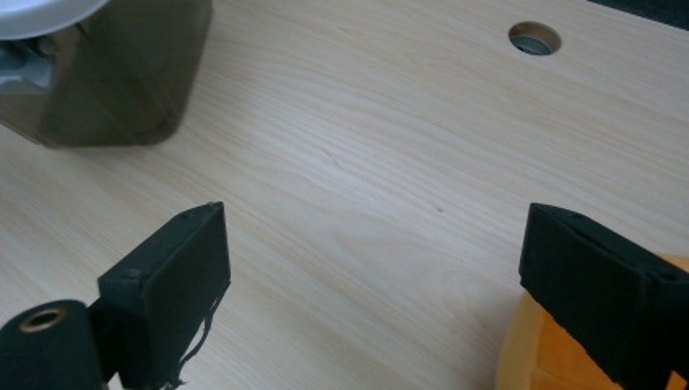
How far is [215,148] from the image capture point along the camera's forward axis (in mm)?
285

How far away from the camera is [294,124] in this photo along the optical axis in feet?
0.966

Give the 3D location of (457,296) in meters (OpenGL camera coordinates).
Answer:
(0.073, -0.066, -0.227)

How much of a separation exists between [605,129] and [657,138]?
39 mm

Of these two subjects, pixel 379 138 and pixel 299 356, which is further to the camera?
pixel 379 138

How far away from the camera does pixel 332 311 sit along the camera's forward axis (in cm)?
22.4

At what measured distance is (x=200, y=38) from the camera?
333mm

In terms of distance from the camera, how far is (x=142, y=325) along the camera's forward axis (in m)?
0.062

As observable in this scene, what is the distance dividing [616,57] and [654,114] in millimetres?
69

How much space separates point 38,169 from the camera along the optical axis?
0.912ft

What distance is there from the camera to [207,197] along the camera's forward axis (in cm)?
26.4

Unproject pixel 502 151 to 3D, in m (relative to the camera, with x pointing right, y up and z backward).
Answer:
(0.126, 0.034, -0.279)

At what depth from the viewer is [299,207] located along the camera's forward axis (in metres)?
0.259

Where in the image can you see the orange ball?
(554, 359)

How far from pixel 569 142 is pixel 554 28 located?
0.463ft

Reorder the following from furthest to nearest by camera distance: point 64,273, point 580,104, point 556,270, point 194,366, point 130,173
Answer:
1. point 580,104
2. point 130,173
3. point 64,273
4. point 194,366
5. point 556,270

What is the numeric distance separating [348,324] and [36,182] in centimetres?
26.3

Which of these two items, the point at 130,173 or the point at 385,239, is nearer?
the point at 385,239
